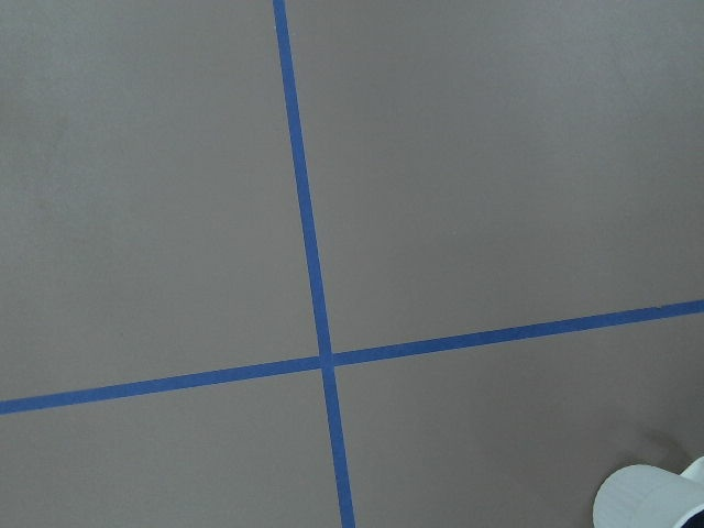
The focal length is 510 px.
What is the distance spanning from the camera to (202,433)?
397mm

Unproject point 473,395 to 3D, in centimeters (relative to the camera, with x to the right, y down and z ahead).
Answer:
(9.4, 10.0, 39.8)

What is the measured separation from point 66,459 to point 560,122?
48.0cm

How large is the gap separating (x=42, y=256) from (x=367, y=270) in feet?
0.873

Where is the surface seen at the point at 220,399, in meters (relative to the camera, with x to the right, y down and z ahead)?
(-0.103, 0.104, 0.400)

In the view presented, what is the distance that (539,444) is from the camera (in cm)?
39.3

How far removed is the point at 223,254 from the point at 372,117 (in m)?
0.168

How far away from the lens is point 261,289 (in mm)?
411

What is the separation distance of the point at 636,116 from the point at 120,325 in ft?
1.500

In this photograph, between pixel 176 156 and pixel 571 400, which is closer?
pixel 571 400

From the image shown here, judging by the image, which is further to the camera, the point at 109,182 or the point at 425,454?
the point at 109,182

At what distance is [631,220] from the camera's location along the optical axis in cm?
41.5

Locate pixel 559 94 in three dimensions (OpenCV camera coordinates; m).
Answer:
(0.174, -0.146, 0.431)

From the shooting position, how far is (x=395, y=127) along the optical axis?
42.8cm

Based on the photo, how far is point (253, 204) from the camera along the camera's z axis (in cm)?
42.1

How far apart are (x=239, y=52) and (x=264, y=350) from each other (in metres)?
0.254

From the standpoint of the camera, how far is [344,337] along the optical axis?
15.97 inches

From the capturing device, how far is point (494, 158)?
1.390 feet

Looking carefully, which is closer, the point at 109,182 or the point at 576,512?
the point at 576,512

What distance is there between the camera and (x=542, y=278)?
410mm

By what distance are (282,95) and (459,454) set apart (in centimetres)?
32.5
